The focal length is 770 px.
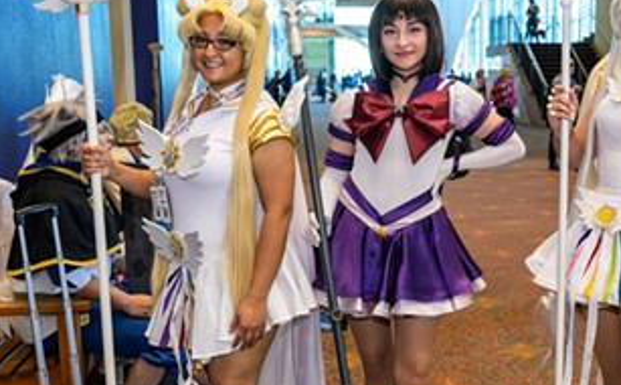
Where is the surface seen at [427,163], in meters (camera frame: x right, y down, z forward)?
(0.32, -0.08, 2.10)

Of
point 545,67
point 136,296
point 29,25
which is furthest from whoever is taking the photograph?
point 545,67

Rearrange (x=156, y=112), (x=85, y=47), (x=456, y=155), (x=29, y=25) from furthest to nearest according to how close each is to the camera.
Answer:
(x=156, y=112)
(x=29, y=25)
(x=456, y=155)
(x=85, y=47)

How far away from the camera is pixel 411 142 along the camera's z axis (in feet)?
6.76

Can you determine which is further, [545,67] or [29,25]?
[545,67]

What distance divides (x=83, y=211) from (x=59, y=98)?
421 millimetres

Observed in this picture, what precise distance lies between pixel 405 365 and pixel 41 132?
4.88ft

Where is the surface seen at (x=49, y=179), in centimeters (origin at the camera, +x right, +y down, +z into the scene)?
(-84, -5, 268)

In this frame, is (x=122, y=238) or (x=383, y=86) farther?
(x=122, y=238)

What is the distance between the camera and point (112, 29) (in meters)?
6.46

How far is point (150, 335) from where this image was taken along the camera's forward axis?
2.14 metres

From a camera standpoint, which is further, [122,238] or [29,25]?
[29,25]

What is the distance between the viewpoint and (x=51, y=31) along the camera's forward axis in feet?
13.9

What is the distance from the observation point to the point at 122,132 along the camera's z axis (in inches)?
127

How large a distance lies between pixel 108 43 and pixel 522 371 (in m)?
3.37

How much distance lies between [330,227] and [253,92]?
474 mm

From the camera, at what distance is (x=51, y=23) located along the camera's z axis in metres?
4.22

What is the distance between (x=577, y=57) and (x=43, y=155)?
15932 millimetres

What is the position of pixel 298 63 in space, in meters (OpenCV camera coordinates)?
(-0.03, -0.36, 2.15)

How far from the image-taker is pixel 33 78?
156 inches

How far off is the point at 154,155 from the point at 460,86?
83cm

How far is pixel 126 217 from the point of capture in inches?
125

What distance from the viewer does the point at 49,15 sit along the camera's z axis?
4.18 meters
